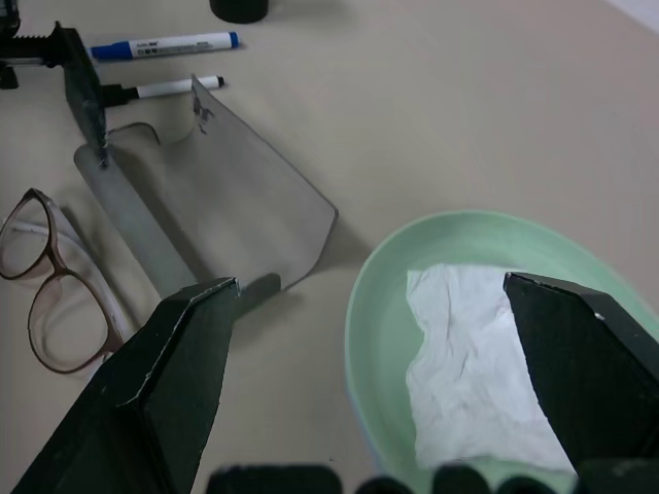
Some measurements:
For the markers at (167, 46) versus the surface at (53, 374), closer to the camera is the surface at (53, 374).
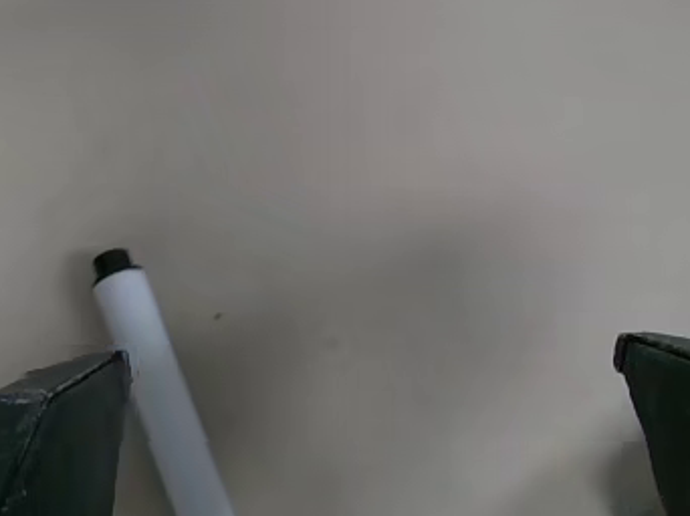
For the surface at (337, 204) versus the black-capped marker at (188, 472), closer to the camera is the black-capped marker at (188, 472).
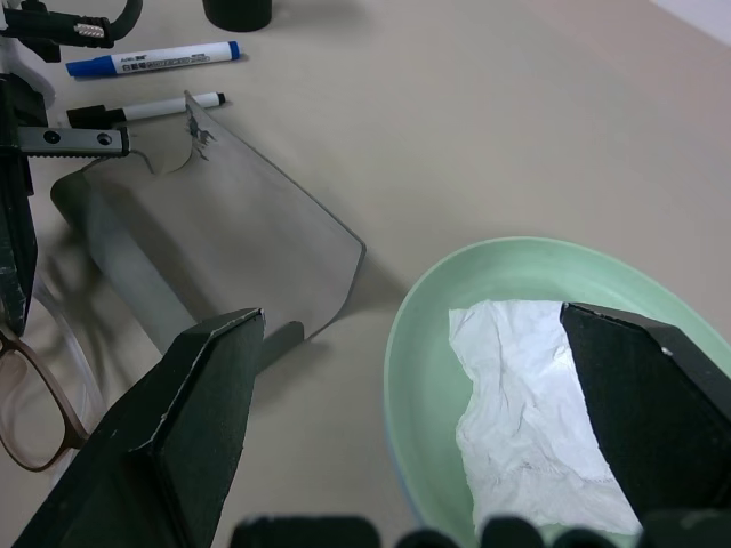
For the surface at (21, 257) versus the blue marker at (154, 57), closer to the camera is the surface at (21, 257).
